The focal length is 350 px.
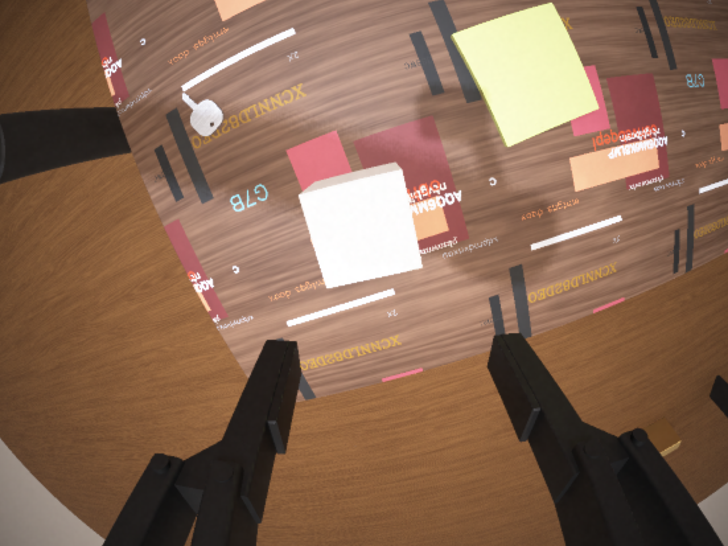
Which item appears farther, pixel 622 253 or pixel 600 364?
pixel 600 364

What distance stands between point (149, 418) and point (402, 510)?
1465 mm

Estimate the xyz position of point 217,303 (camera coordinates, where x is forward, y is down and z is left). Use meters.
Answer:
(0.308, 0.028, 0.139)

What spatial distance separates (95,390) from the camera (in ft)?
4.540

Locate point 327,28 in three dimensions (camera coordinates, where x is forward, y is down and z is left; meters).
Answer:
(0.216, -0.185, 0.027)

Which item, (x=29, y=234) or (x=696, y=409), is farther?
(x=696, y=409)

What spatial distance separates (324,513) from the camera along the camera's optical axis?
65.84 inches

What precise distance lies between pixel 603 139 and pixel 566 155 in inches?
1.72

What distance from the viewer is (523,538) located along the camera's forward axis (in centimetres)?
187.2

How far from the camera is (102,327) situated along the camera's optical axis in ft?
3.993

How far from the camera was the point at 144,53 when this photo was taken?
0.714 feet

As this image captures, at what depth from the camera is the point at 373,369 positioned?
331mm

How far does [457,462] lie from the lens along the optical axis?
144.6 centimetres

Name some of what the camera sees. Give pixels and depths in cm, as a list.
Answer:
- block [361,225]: 21.1 cm
- tile [526,72]: 21.6 cm
- key [205,115]: 23.9 cm

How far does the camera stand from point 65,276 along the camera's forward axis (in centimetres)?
112.8

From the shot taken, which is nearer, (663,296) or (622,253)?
(622,253)

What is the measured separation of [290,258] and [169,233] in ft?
0.385

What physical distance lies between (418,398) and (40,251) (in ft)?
5.883
